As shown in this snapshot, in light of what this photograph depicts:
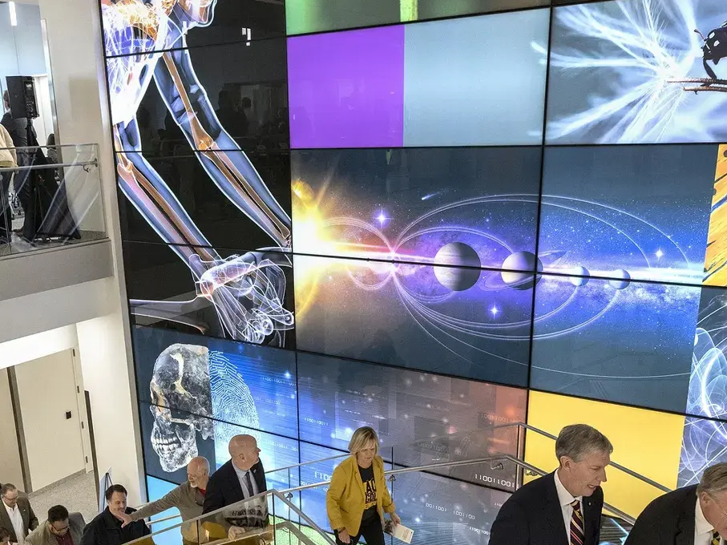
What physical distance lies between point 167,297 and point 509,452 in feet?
14.6

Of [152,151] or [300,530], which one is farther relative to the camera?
[152,151]

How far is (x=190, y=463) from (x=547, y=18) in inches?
187

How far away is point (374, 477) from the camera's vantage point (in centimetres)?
522

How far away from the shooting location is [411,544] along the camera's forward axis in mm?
7853

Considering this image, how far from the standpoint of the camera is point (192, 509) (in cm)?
679

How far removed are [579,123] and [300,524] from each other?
393 centimetres

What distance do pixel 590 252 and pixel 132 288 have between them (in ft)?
18.2

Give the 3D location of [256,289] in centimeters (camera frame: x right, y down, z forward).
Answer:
(-124, 23, 863)

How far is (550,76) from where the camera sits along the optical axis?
6.72 metres

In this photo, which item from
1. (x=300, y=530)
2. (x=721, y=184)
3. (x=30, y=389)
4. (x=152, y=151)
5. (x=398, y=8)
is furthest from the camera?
(x=30, y=389)

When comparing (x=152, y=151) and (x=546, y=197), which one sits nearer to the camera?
(x=546, y=197)

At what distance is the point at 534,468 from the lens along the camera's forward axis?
6869mm

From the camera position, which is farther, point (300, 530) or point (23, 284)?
point (23, 284)

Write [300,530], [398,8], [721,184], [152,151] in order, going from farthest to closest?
1. [152,151]
2. [398,8]
3. [721,184]
4. [300,530]

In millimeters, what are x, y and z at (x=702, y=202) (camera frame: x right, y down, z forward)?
(2463, -474, 6186)

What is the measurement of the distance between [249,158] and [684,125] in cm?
422

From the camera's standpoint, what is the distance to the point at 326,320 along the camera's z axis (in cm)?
824

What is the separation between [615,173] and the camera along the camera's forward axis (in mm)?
6545

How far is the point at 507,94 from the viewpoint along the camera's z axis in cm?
696

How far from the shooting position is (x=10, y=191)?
8.43 metres

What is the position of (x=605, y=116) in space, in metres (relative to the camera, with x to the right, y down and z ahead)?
(1.84, -1.17, 6.51)

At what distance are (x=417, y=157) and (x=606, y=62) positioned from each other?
181cm
